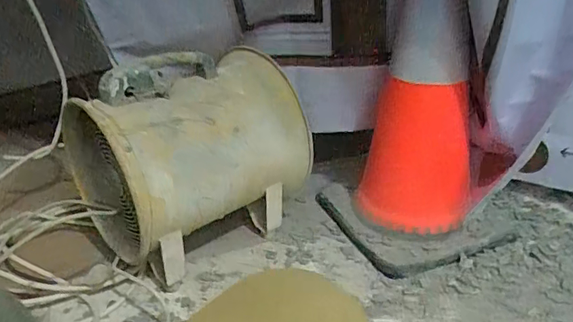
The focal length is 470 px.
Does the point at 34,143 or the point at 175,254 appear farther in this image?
the point at 34,143

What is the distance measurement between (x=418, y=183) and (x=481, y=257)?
8.46 inches

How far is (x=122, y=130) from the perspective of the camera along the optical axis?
2.462 ft

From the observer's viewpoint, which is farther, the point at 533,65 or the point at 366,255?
the point at 366,255

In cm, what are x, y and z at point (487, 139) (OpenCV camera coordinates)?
(43.1, -4.6, 101.3)

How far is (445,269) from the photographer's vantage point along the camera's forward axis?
0.973m

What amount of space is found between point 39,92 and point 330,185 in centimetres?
72.6

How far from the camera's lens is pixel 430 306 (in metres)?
0.897

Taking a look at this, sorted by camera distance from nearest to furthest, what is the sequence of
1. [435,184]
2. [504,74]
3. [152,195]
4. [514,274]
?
1. [152,195]
2. [504,74]
3. [514,274]
4. [435,184]

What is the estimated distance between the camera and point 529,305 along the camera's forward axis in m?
0.899

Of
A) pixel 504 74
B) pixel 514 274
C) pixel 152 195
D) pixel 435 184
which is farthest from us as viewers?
pixel 435 184

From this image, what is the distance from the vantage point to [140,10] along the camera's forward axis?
0.876 meters

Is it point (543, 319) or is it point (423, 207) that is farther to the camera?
point (423, 207)

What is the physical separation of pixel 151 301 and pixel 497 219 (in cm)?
78.8

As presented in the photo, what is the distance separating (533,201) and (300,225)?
1.986 ft

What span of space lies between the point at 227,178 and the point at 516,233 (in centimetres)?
67.1

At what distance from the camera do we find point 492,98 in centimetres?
89.2

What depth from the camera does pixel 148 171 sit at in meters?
0.761

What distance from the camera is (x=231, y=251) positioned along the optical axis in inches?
40.75

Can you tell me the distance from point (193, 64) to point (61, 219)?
0.545 meters

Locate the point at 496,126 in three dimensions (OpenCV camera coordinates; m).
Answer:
(0.425, -0.069, 0.956)

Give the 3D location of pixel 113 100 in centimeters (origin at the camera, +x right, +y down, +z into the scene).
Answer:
(-28.2, -9.9, 77.3)

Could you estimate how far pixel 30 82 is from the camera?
1064mm
